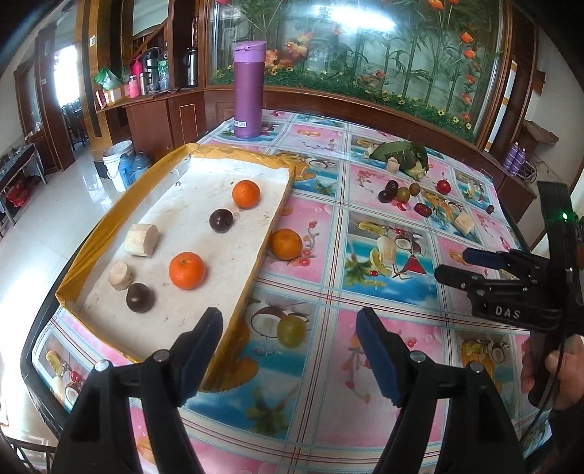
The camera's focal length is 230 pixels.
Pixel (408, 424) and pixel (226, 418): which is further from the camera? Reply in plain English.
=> Pixel (226, 418), it's more distant.
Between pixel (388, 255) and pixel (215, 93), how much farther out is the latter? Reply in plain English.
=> It's 82.7 cm deeper.
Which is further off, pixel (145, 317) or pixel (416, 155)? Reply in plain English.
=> That would be pixel (416, 155).
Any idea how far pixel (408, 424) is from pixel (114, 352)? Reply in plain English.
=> About 22.4 cm apart.
